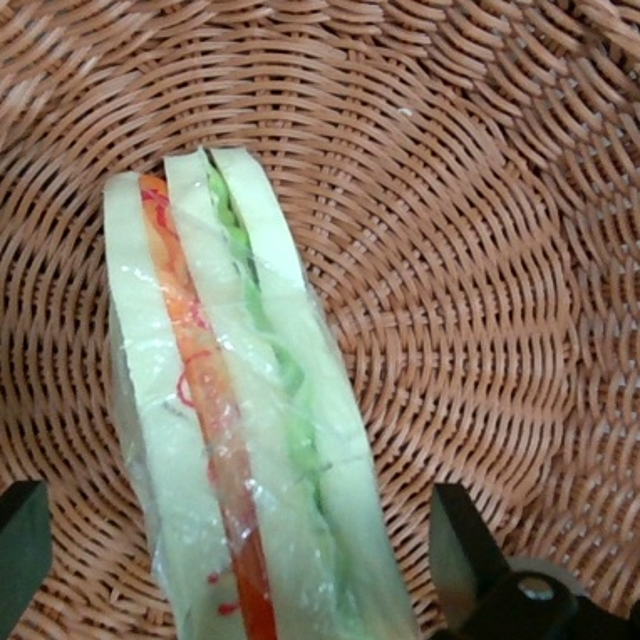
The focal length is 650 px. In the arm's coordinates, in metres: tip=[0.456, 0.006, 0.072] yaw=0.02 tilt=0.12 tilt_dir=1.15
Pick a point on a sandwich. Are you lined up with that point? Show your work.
Sandwich: pixel (237, 446)
Where the gripper would land: (244, 495)
Gap right in the image ≈ -0.001 m
Gap up in the image ≈ 0.020 m
Image right, in the arm's axes = (cos(yaw), sin(yaw)) = (cos(0.02), sin(0.02)) = (1.000, 0.020)
Image up, in the arm's axes = (-sin(yaw), cos(yaw)) = (-0.020, 1.000)
Move = gap right × image right + gap up × image up = -0.001 × (1.000, 0.020) + 0.020 × (-0.020, 1.000) = (-0.001, 0.020) m
New position = tip + move = (0.456, 0.006) + (-0.001, 0.020) = (0.455, 0.026) m
Length of the move = √((-0.001)² + 0.020²) = 0.02002 m
Lined up (within 0.02 m)? 0.02002 ≥ 0.02, so no
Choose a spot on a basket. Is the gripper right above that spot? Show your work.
Basket: pixel (557, 180)
Where the gripper would land: (244, 495)
Gap right in the image ≈ 0.105 m
Gap up in the image ≈ 0.084 m
Image right, in the arm's axes = (cos(yaw), sin(yaw)) = (cos(0.02), sin(0.02)) = (1.000, 0.020)
Image up, in the arm's axes = (-sin(yaw), cos(yaw)) = (-0.020, 1.000)
Move = gap right × image right + gap up × image up = 0.105 × (1.000, 0.020) + 0.084 × (-0.020, 1.000) = (0.103, 0.086) m
New position = tip + move = (0.456, 0.006) + (0.103, 0.086) = (0.559, 0.092) m
Length of the move = √(0.103² + 0.086²) = 0.134 m
Lined up (within 0.02 m)? 0.134 ≥ 0.02, so no
